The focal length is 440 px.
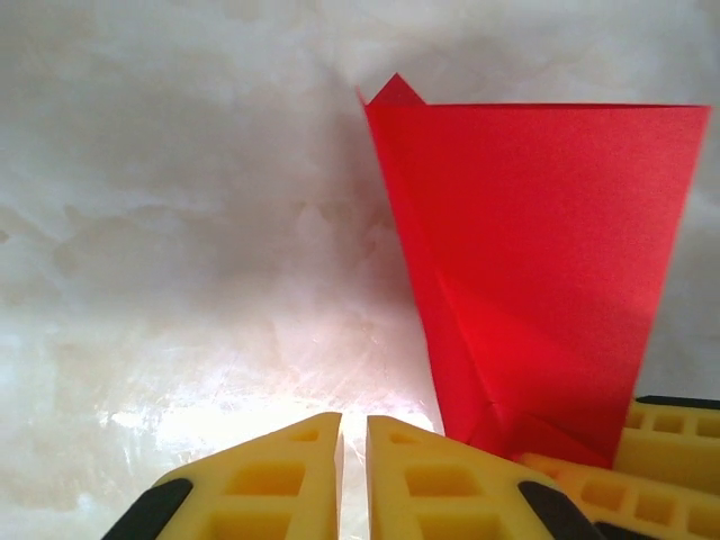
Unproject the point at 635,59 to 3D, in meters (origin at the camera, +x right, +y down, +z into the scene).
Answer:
(0.094, -0.071, 0.145)

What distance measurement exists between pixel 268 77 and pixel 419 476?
10.9cm

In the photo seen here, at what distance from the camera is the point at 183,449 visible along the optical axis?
13.9 cm

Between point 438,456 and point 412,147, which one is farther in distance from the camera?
point 412,147

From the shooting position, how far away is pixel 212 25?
0.120m

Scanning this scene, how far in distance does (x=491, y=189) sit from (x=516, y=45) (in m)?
0.051

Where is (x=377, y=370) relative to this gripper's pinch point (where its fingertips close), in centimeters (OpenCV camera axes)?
(0.7, -0.2, 5.3)

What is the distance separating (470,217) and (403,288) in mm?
32

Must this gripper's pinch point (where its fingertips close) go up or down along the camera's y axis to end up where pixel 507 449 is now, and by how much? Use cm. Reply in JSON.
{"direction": "down", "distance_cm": 2.2}

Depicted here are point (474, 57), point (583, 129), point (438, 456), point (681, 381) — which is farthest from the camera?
point (681, 381)

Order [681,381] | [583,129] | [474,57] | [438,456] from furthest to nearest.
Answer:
[681,381], [474,57], [583,129], [438,456]

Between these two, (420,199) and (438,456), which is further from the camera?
(420,199)

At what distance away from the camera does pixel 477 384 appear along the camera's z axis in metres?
0.141

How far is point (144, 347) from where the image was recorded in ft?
0.430

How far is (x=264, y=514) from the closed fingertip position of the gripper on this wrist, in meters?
0.038

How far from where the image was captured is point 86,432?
0.132 metres

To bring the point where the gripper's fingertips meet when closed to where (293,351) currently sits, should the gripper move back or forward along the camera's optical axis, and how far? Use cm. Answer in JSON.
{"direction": "forward", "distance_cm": 4.6}

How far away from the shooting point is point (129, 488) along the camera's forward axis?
0.138 m

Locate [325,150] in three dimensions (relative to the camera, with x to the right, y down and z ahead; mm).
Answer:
(-8, -37, 131)

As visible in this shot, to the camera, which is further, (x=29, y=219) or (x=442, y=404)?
(x=442, y=404)

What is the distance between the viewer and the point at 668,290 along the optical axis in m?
0.164

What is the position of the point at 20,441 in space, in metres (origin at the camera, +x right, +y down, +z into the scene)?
(-0.098, 0.049, 0.129)

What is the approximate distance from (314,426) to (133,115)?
0.096m

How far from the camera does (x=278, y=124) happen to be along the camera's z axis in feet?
0.418

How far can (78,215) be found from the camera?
0.121 meters

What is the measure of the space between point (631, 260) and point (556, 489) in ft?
0.267

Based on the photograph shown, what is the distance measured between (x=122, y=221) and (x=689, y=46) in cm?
19.0
